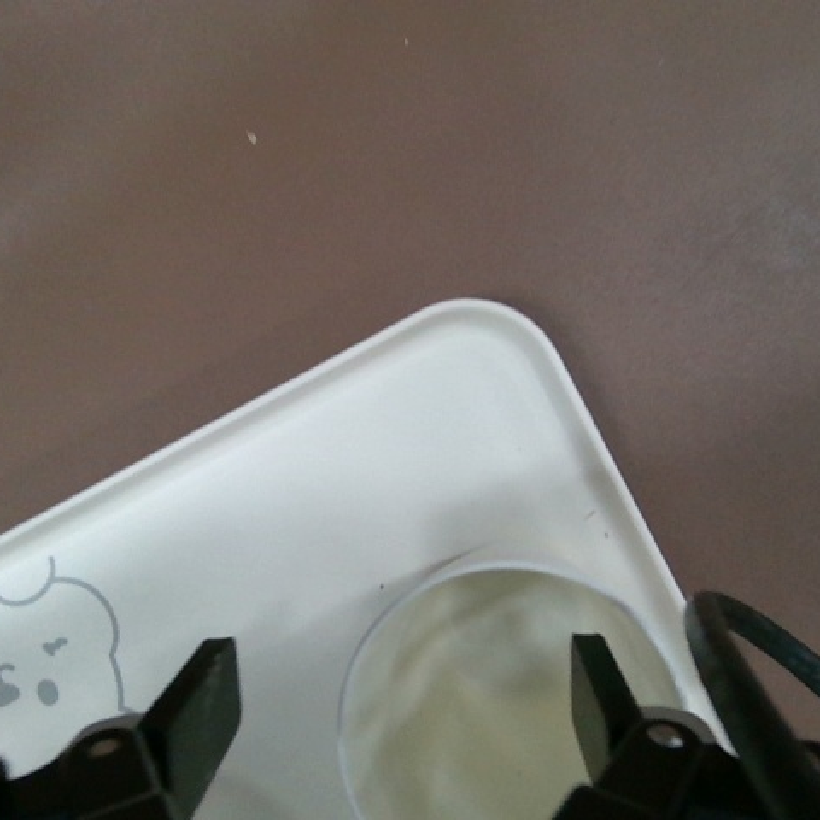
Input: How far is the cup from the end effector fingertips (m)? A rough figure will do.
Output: 0.07
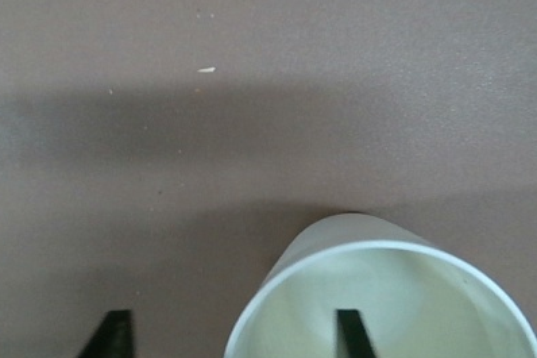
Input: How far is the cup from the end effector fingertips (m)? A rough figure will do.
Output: 0.07
